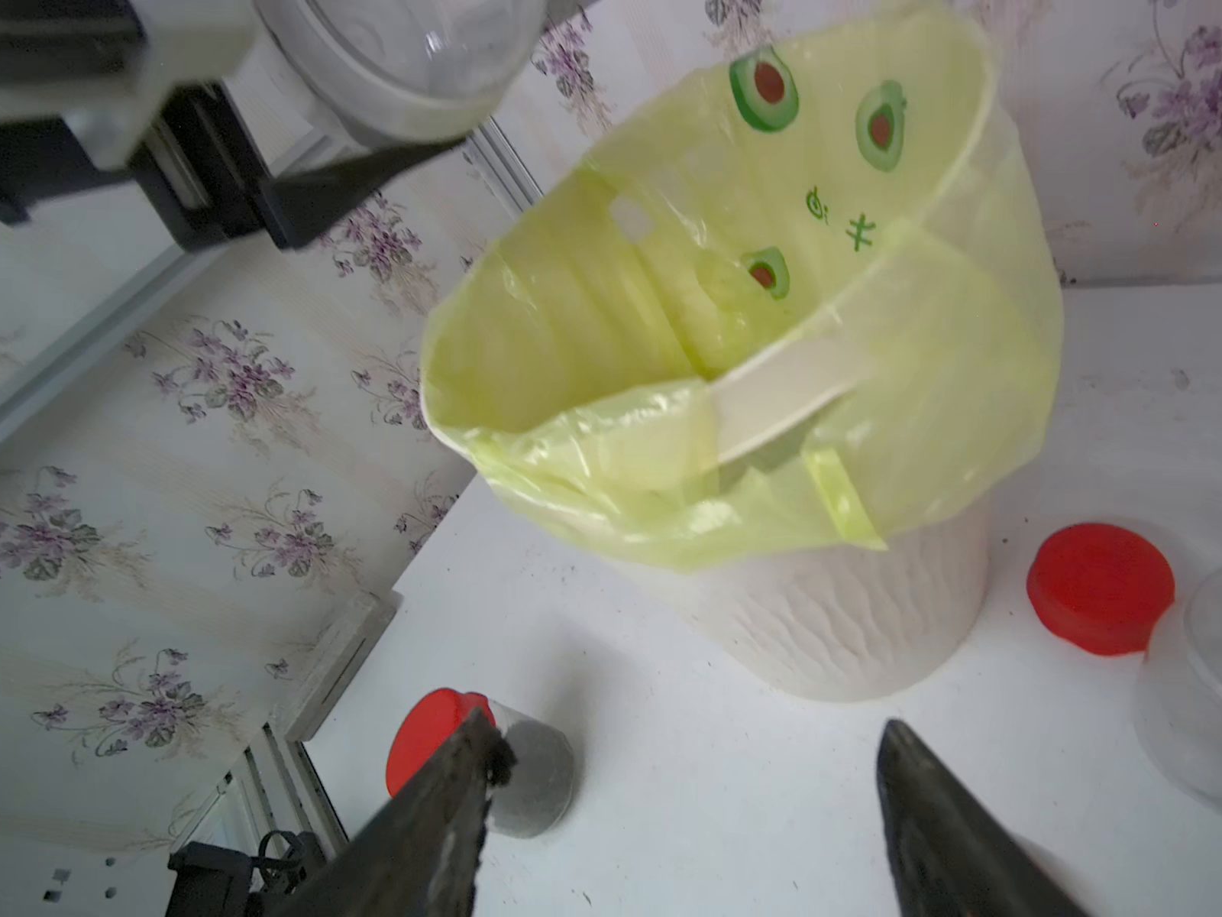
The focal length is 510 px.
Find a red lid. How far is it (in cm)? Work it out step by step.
Pixel: (1098, 587)
Opposite edges: (1070, 643), (1130, 530)
Apparent size = √((1130 − 1070)² + (643 − 530)²) = 128 px
True size ≈ 7.2 cm
Distance = focal length × true size ÷ apparent size = 510 × 7.2 ÷ 128 = 28.7 cm
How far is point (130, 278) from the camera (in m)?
0.52
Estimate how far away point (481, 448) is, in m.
0.17
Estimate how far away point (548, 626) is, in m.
0.53
